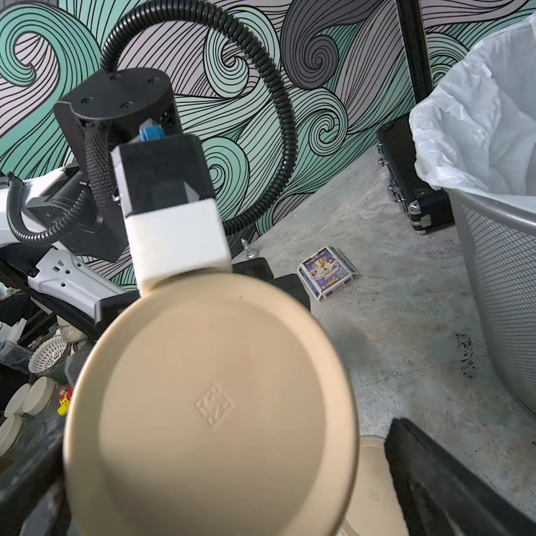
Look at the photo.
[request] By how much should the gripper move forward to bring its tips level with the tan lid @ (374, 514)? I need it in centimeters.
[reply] That'd be 6.9 centimeters.
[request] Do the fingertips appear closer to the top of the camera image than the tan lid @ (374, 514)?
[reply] Yes.
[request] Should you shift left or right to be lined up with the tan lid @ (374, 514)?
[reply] From what I can see, right.
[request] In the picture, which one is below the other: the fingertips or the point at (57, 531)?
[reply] The point at (57, 531) appears below the fingertips in the picture.
